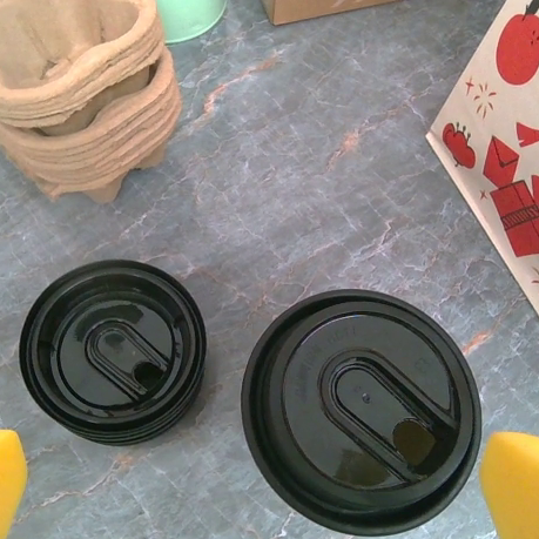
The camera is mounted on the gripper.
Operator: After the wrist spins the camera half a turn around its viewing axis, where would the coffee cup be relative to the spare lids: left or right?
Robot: Left
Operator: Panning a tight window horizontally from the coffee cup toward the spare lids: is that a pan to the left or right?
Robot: Left
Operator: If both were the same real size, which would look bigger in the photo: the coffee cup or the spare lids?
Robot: The coffee cup
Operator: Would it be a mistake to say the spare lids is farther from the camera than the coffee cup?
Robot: No
